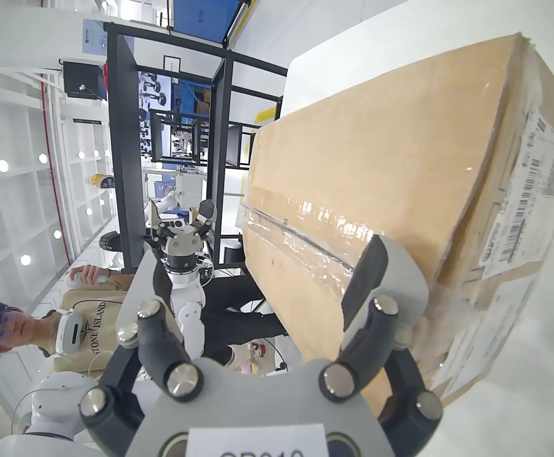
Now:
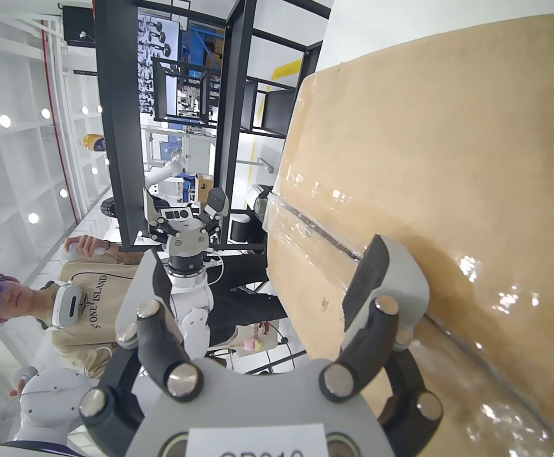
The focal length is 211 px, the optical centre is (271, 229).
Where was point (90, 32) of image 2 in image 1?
[90, 85]
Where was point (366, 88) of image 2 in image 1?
[282, 135]
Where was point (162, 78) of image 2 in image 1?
[158, 125]
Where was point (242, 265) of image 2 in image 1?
[235, 285]
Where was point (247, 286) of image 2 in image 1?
[242, 309]
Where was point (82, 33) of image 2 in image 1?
[81, 86]
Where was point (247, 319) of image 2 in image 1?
[241, 336]
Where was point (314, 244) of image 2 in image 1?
[268, 228]
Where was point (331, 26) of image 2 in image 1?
[289, 85]
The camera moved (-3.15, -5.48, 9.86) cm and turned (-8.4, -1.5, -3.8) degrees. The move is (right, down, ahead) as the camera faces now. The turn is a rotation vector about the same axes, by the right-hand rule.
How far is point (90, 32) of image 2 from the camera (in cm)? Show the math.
Same point in image 1: (90, 85)
Lens distortion: too large to triangulate
Depth by eye ≈ 235.3 cm
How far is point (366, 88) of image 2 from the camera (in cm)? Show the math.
Same point in image 1: (282, 135)
Lens distortion: too large to triangulate
Depth by eye ≈ 12.3 cm
